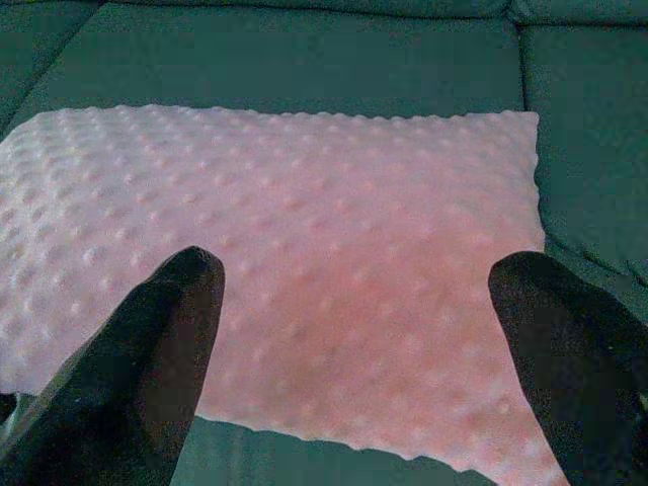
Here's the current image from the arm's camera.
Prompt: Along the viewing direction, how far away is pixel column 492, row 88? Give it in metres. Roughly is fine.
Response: 0.36 m

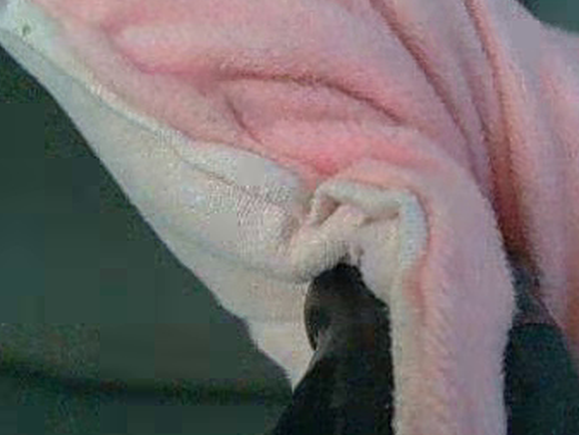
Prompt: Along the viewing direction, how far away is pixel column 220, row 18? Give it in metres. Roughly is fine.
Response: 0.10 m

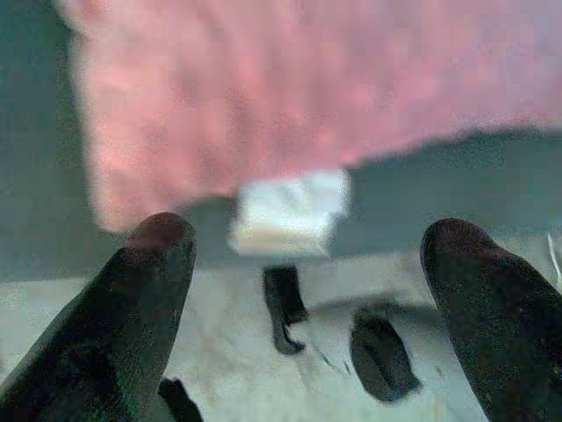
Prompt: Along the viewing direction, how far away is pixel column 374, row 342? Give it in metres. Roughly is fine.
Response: 0.36 m

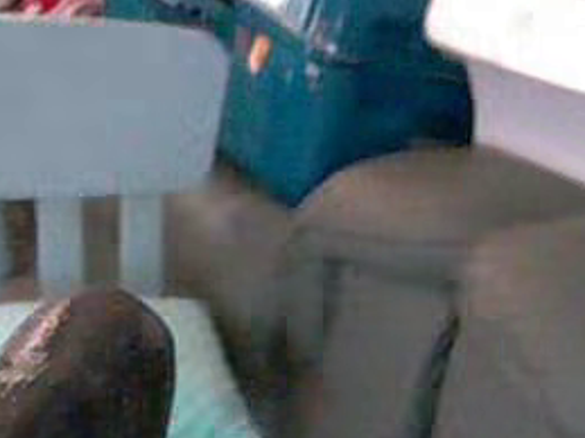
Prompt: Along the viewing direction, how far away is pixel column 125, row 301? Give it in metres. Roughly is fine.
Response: 0.09 m

